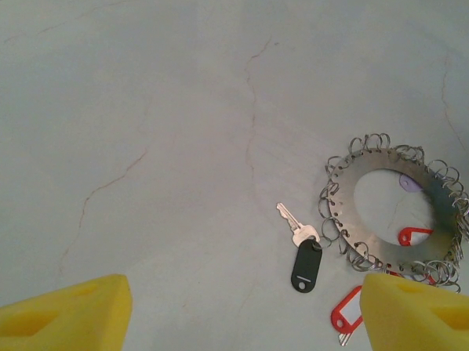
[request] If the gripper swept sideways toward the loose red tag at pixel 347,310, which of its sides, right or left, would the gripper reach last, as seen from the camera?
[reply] Right
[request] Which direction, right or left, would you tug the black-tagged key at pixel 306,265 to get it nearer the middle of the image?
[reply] Left
